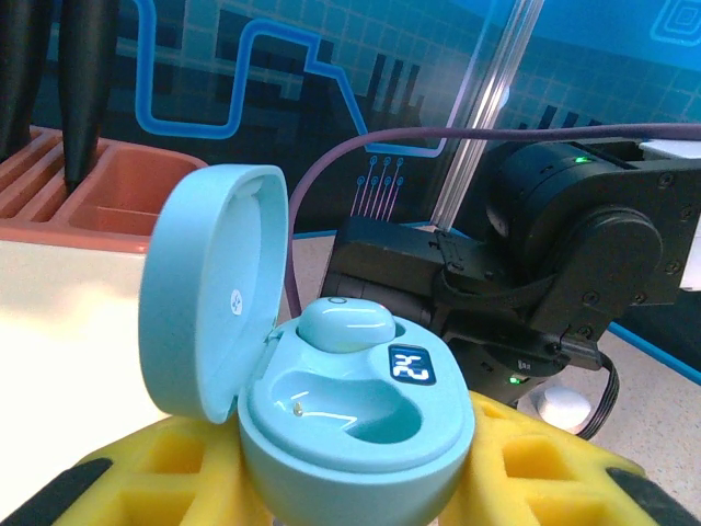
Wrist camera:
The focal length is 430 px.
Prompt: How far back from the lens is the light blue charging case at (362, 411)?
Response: Around 7.0 cm.

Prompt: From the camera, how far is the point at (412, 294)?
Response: Around 19.7 cm.

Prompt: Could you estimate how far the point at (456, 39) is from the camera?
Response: Around 75.4 cm.

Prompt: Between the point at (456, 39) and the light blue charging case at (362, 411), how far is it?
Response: Around 82.4 cm.

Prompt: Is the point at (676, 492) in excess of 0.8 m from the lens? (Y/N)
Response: N.

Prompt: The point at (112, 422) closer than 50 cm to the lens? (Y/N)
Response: Y.

